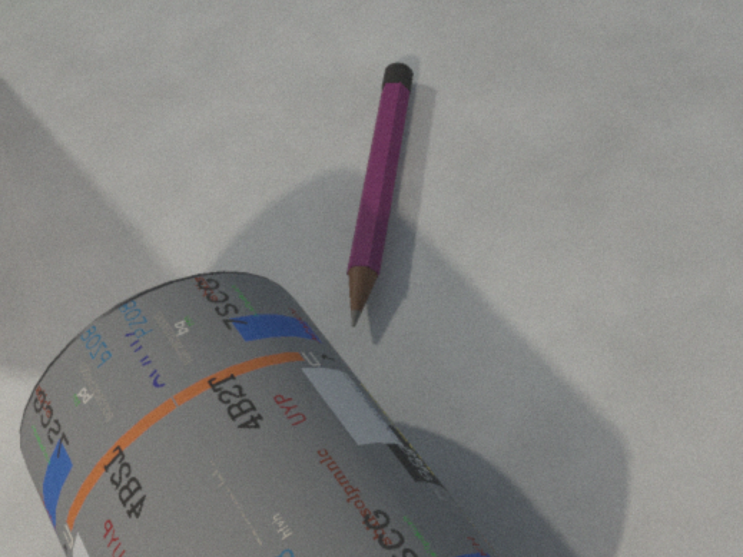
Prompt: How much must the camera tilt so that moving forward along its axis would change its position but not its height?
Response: 54 degrees

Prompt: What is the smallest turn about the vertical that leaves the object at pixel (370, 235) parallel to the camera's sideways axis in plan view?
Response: 82 degrees

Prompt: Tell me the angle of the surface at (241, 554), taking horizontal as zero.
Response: 2 degrees

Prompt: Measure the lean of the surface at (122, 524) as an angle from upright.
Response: 59 degrees

